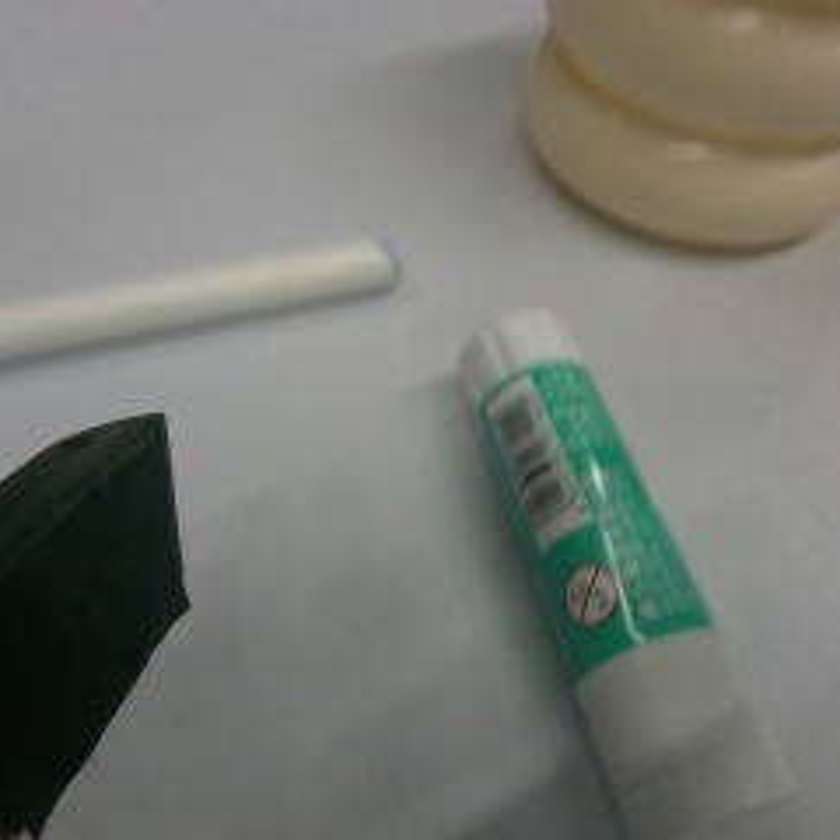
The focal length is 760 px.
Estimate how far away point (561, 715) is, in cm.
13.3
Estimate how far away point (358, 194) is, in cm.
21.5
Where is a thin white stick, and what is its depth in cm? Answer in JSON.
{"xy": [47, 323], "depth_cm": 17.6}
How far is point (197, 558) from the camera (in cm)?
14.5
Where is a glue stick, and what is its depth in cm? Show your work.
Position in the image: (610, 565)
Opposite edges: (544, 599), (677, 545)
Span in pixels = √((677 − 544)² + (599 − 545)²) = 144 px
Actual span ≈ 2.5 cm
Distance = focal length × actual span ÷ span in pixels = 760 × 2.5 ÷ 144 = 13.2 cm
